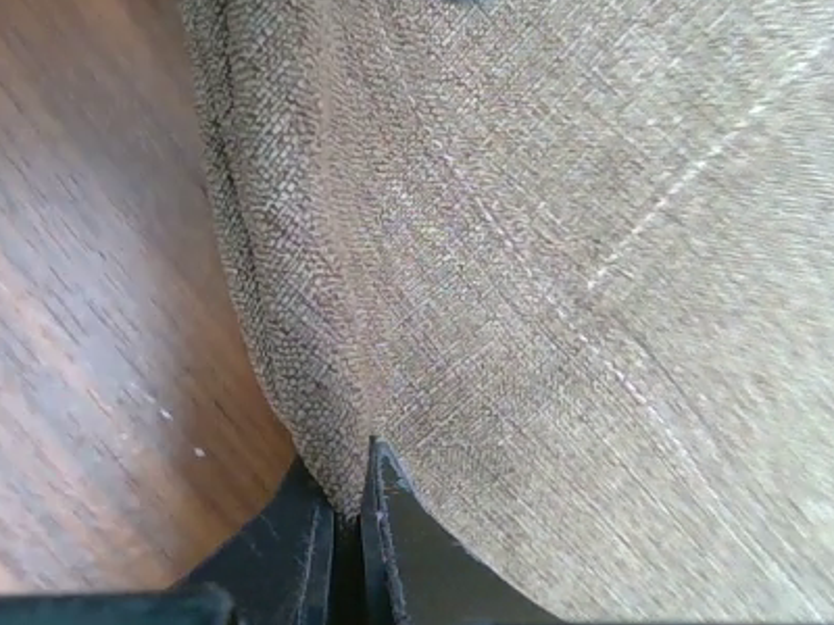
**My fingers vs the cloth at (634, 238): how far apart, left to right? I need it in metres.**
right 0.054

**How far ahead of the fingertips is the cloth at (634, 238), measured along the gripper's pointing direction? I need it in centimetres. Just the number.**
3.6

